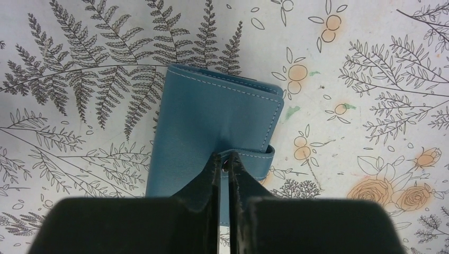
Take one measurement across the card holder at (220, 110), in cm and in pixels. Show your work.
Actual span: about 8.1 cm
Edges: (157, 129), (274, 151)
Span in pixels = sqrt((274 - 157)^2 + (151 - 129)^2) = 119 px
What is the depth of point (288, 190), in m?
0.186
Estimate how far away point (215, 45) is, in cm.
14.4
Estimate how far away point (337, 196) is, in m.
0.191
